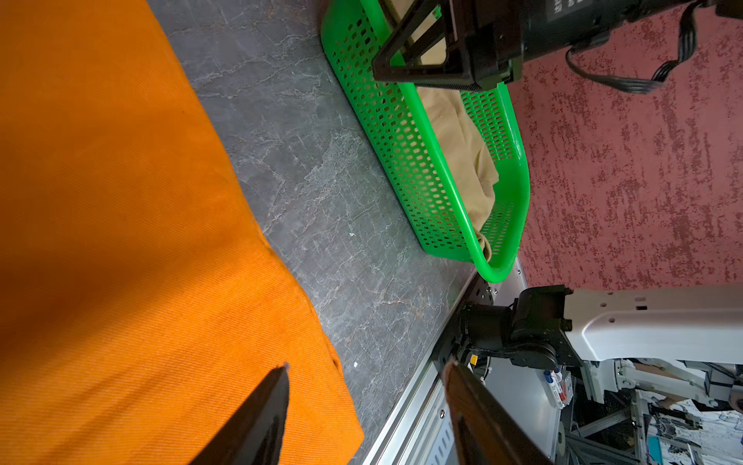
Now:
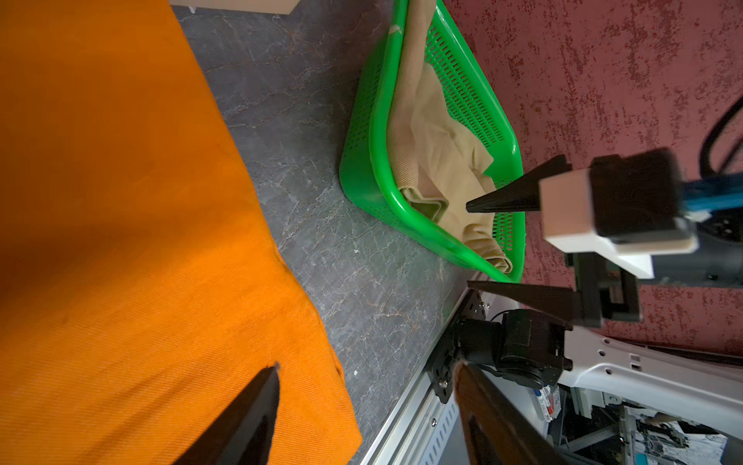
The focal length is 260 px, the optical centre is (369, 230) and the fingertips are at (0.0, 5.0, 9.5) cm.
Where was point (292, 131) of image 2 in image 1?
[275, 103]
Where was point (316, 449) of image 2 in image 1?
[312, 449]
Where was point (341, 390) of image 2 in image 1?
[338, 384]
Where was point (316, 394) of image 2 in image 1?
[310, 389]
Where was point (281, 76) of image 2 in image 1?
[259, 42]
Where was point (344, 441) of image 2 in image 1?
[344, 439]
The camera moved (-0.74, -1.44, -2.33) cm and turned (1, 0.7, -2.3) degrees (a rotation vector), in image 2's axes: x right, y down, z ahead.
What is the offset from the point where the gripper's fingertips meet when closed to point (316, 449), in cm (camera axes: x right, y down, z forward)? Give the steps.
In image 1: (312, 449)
Lens distortion: small
Without the rotation = (312, 449) rotated by (-1, -0.7, 2.3) degrees = (299, 455)
Disparity in x = 299 - 316 = -17 px
Pixels from centre = 299 - 369 = -70 px
Depth = (focal length * move right - pixels from centre * move ahead) / disparity = (260 * (-0.74) - (-70) * (-2.33)) / (-17) = (-192.4 - 163.1) / (-17) = -355.5 / (-17) = 20.9 cm
Right of the camera ≈ -4.2 cm
Down from the camera ≈ 16.5 cm
From the fingertips = (right, down, depth) - fingertips = (-4.2, 16.5, 20.9) - (0.0, 5.0, 9.5) = (-4.2, 11.5, 11.4) cm
Is that point where the fingertips would close? no
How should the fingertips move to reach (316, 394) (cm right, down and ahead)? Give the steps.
In image 1: (310, 389)
Lens distortion: small
Without the rotation = (310, 389) rotated by (-1, -0.7, 2.3) degrees = (299, 393)
Disparity in x = 299 - 316 = -17 px
Pixels from centre = 299 - 369 = -70 px
Depth = (focal length * move right - pixels from centre * move ahead) / disparity = (260 * (-0.74) - (-70) * (-2.33)) / (-17) = (-192.4 - 163.1) / (-17) = -355.5 / (-17) = 20.9 cm
Right of the camera ≈ -4.2 cm
Down from the camera ≈ 12.4 cm
From the fingertips = (right, down, depth) - fingertips = (-4.2, 12.4, 20.9) - (0.0, 5.0, 9.5) = (-4.2, 7.4, 11.4) cm
Is that point where the fingertips would close? no
